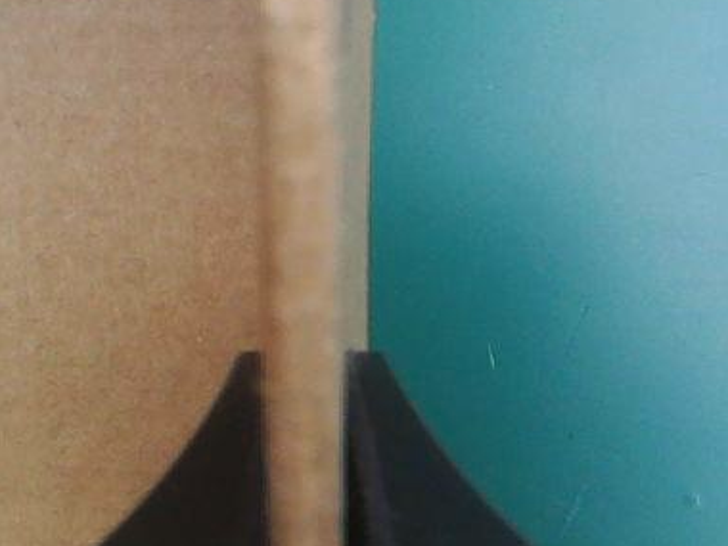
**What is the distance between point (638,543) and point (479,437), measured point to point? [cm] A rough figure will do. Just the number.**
6

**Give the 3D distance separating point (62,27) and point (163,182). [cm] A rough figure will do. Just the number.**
3

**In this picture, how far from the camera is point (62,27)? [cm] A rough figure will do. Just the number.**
16

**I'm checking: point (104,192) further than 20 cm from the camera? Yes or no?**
no

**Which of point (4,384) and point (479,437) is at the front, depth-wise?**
point (4,384)

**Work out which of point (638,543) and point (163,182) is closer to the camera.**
point (163,182)

